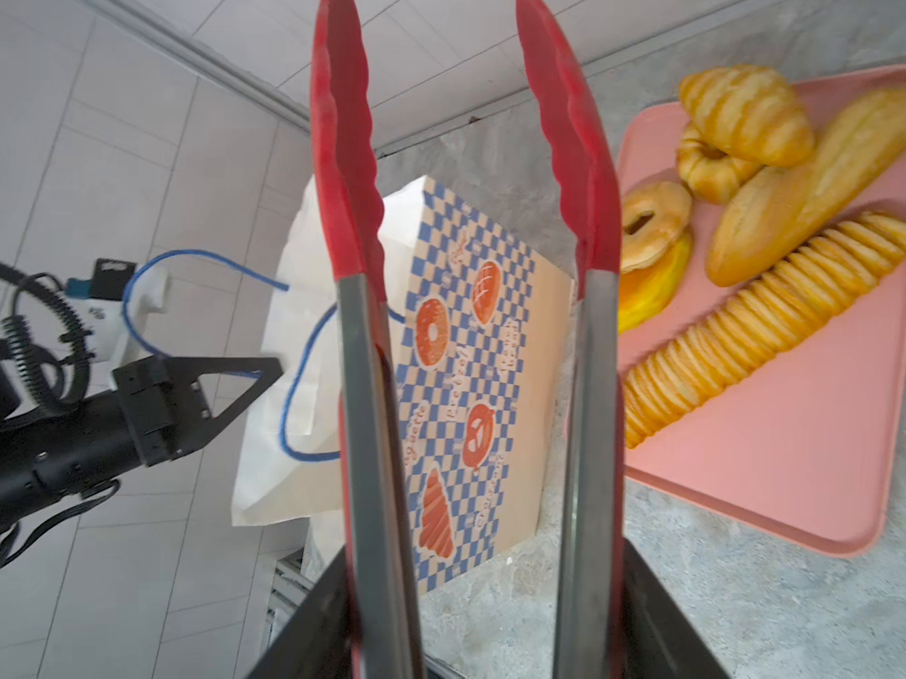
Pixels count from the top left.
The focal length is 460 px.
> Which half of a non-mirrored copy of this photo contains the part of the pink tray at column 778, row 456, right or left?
Right.
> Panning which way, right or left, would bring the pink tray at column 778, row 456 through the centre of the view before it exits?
Right.
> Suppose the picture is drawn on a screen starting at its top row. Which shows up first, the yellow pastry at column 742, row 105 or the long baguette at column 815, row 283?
The yellow pastry.
